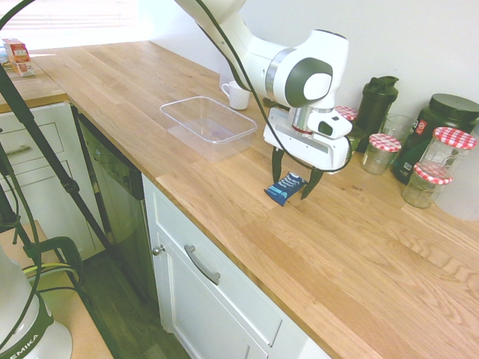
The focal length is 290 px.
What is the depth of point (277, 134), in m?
0.67
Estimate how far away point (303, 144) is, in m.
0.62
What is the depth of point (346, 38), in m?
0.51
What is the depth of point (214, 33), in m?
0.45
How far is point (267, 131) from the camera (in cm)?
68.5
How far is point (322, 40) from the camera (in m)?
0.50
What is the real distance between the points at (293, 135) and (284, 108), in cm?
6.4
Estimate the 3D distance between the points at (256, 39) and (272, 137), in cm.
22.5
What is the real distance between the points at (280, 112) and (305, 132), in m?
0.09
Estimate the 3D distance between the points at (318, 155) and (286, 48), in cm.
22.2
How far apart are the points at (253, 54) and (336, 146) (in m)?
0.23
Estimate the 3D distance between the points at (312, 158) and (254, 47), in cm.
25.1
